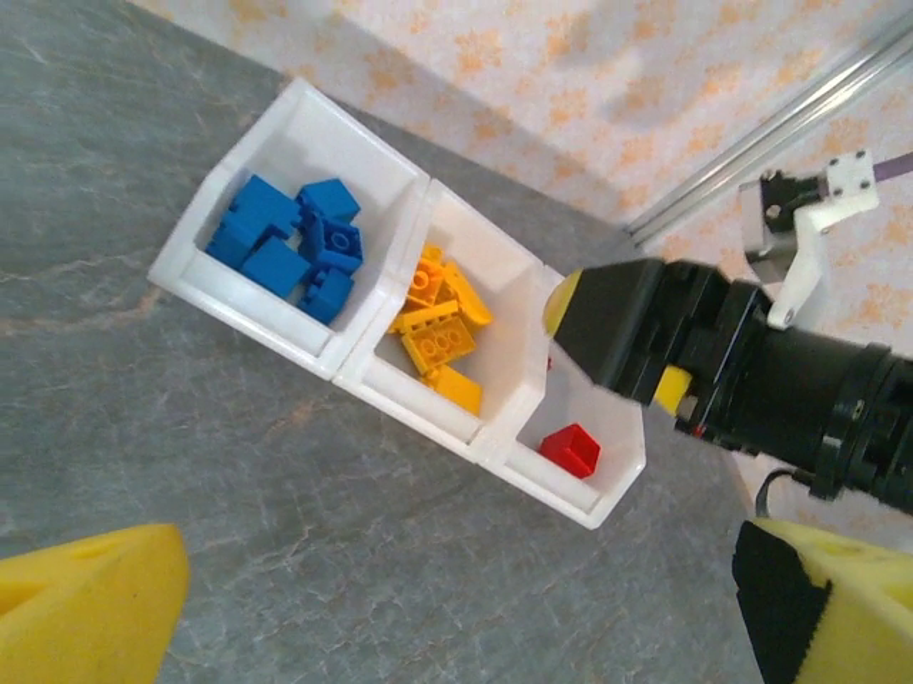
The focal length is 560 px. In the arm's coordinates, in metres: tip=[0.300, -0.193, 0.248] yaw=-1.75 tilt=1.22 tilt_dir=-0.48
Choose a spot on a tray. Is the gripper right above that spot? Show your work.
Tray: pixel (331, 368)
Spot straight below the gripper: below the picture
Error right in the picture: about 0.057 m
Error up in the picture: about 0.172 m
Picture right, in the arm's axes = (cos(yaw), sin(yaw)) = (cos(-1.75), sin(-1.75)) = (-0.178, -0.984)
Picture up, in the arm's axes = (-sin(yaw), cos(yaw)) = (0.984, -0.178)
Move = error right * picture right + error up * picture up = 0.057 * (-0.178, -0.984) + 0.172 * (0.984, -0.178) = (0.159, -0.087) m
New position = tip + move = (0.300, -0.193) + (0.159, -0.087) = (0.459, -0.280) m
Length of the move = sqrt(0.159^2 + (-0.087)^2) = 0.181 m
Lined up (within 0.02 m)? 0.181 >= 0.02, so no
